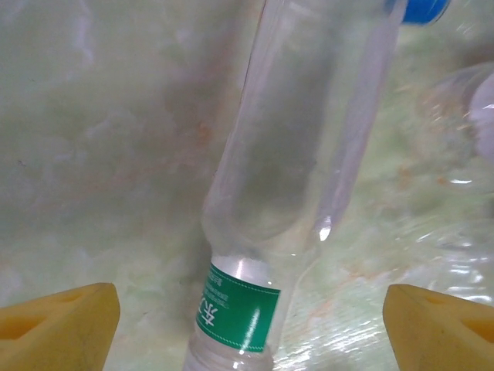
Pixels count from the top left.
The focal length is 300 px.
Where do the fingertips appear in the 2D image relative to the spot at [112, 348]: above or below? Above.
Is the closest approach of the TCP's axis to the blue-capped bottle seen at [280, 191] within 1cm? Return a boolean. False
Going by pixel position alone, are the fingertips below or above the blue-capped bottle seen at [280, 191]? Below.
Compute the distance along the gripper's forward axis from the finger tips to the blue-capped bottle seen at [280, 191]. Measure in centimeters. 8cm.
